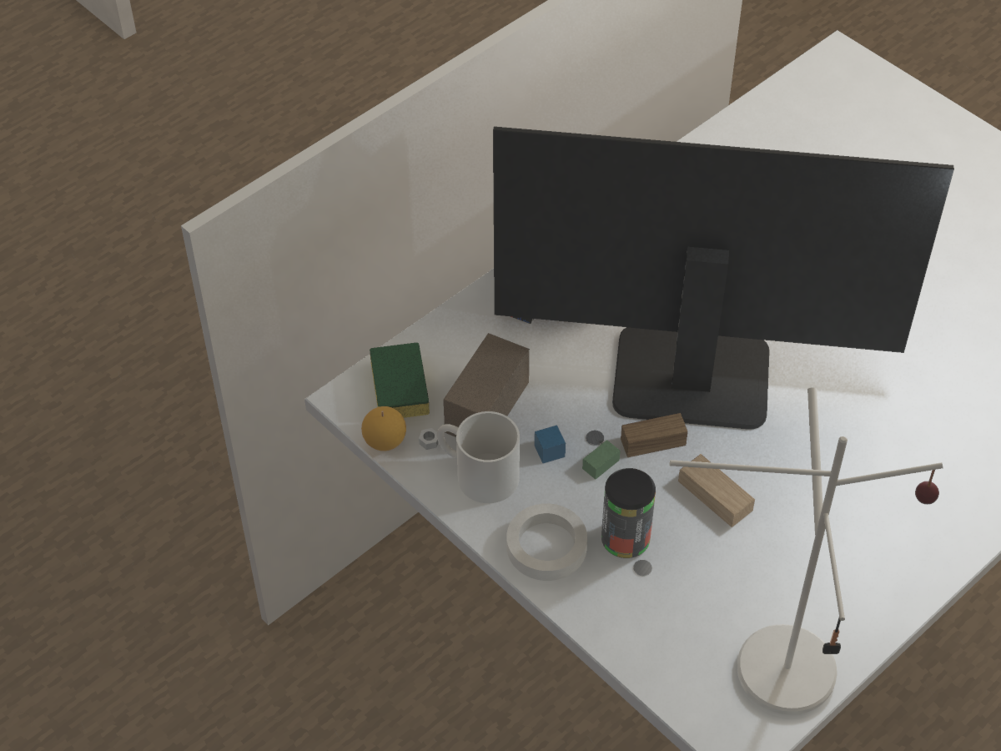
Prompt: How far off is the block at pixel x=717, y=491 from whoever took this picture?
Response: ~2.40 m.

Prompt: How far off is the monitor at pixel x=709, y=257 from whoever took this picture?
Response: ~2.33 m.

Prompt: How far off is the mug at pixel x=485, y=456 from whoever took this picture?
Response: ~2.47 m.

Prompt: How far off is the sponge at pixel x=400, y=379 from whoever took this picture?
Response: ~2.52 m.

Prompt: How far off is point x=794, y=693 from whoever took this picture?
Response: ~2.22 m.

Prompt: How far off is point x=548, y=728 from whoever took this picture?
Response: ~3.19 m.

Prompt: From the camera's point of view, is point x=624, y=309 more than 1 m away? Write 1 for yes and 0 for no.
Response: 1

